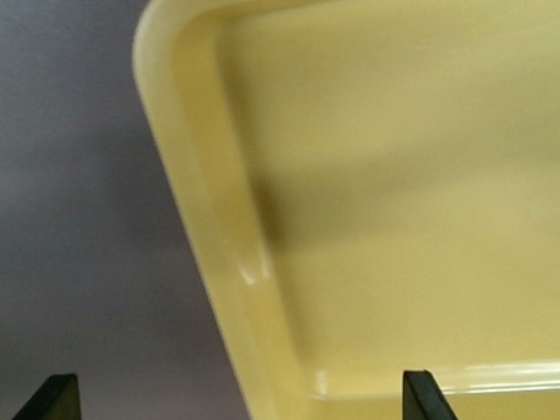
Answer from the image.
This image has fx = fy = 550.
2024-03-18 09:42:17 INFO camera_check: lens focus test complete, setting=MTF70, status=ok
Quick one: the spot at pixel (14, 323) nearer the lens than the spot at pixel (516, 0)? no
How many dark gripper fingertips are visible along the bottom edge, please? Two
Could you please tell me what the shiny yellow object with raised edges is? A tray
how far is the yellow tray @ (246, 194) from the spot at pixel (184, 245) in real life
Give it in cm. Reply in plain English. They're about 4.7 centimeters apart.
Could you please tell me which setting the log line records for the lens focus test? MTF70
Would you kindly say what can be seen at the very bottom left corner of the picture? It is the dark tip of one of the gripper's fingers.
At what distance from the camera does the yellow tray @ (246, 194) appear in cm? Reply in plain English. I'd estimate 25.2 centimeters.
